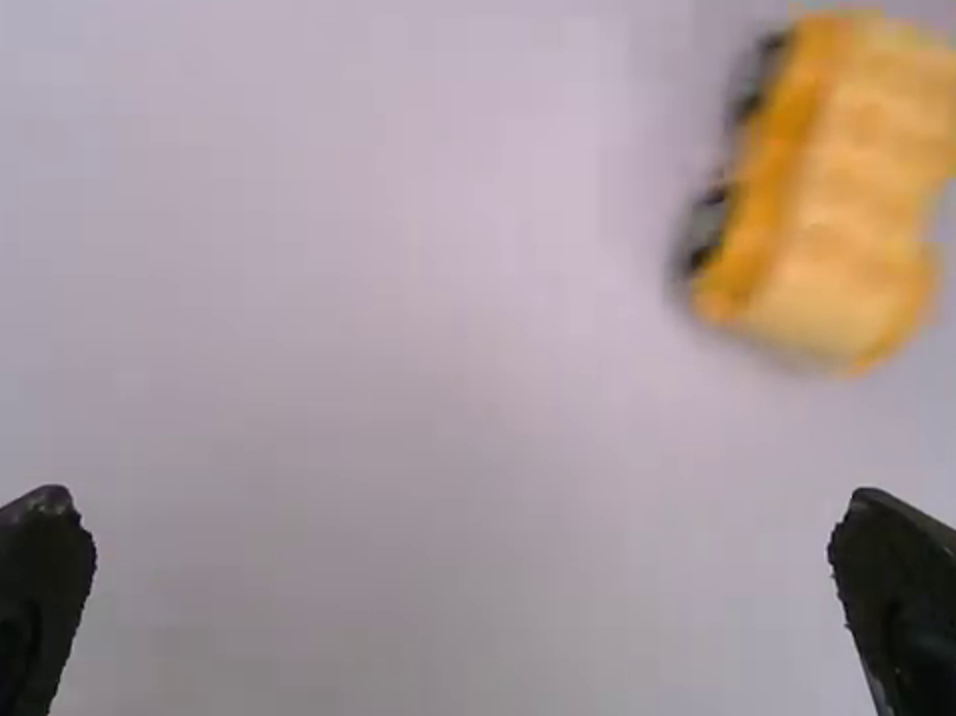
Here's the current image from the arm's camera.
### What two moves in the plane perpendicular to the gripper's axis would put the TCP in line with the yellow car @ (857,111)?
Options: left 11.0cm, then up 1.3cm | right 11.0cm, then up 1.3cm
right 11.0cm, then up 1.3cm

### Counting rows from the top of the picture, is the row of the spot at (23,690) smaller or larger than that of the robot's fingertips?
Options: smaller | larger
larger

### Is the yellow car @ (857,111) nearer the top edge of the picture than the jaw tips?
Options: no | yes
yes

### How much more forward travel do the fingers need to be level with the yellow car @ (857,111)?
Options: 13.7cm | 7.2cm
13.7cm

